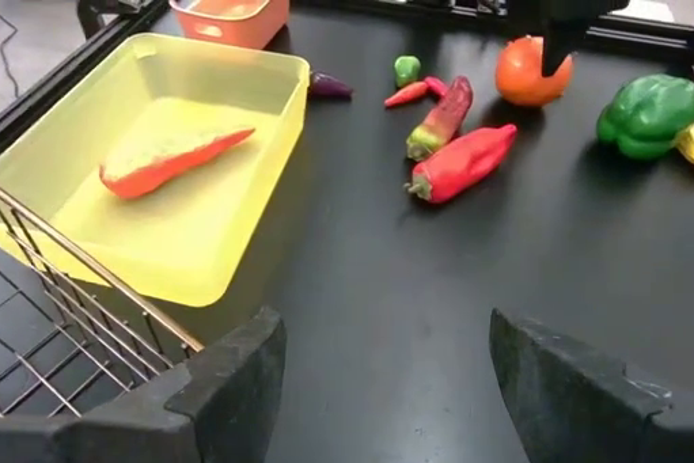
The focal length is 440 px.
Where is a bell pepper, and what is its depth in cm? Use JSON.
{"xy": [655, 107], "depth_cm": 40.9}
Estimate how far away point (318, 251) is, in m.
0.36
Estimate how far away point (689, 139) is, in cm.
44.1
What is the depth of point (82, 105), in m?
0.38
